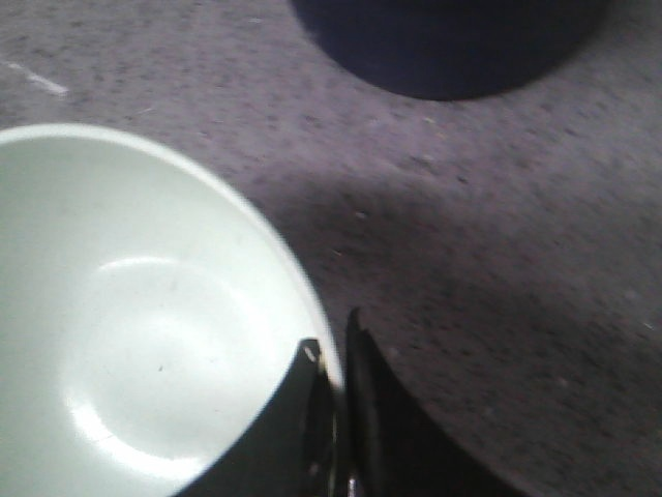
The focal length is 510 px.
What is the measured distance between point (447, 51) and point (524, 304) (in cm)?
10.3

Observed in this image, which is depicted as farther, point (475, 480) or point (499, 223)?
point (499, 223)

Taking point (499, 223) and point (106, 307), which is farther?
point (499, 223)

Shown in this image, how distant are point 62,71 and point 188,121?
0.083 meters

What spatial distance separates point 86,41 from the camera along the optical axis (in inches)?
10.99

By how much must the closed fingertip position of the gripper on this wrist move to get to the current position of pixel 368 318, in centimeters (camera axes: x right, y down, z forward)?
(1.5, 0.3, 10.1)

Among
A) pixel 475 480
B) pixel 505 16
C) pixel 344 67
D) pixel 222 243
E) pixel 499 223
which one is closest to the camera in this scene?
pixel 475 480

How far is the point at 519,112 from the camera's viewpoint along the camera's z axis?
0.223 meters

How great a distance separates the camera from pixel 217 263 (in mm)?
139

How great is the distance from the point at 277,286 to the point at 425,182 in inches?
4.59

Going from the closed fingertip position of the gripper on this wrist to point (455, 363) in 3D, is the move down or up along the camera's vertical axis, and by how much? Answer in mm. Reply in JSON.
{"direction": "down", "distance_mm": 20}

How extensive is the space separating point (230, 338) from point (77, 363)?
46 mm

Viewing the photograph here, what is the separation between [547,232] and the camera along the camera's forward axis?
0.210 meters

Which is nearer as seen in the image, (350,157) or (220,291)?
(220,291)

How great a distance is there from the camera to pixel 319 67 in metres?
0.247

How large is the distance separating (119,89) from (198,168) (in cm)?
18.8

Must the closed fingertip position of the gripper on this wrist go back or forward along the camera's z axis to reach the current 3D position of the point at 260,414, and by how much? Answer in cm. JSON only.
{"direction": "back", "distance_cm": 3.4}

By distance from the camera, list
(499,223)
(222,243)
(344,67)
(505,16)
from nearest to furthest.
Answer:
1. (222,243)
2. (505,16)
3. (499,223)
4. (344,67)

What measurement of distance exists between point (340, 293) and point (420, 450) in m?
0.152

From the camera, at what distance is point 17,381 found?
0.473 ft

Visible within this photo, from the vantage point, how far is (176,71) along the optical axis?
26.4 centimetres

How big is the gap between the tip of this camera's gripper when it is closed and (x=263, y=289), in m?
0.032

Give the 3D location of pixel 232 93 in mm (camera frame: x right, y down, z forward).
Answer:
(-48, -71, 254)

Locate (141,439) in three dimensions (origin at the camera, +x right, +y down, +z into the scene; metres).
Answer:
(-0.053, 0.058, 0.146)

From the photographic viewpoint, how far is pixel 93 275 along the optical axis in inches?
5.75

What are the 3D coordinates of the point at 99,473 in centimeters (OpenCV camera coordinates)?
(-6.4, 6.7, 14.5)

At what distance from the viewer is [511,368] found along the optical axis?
0.202 m
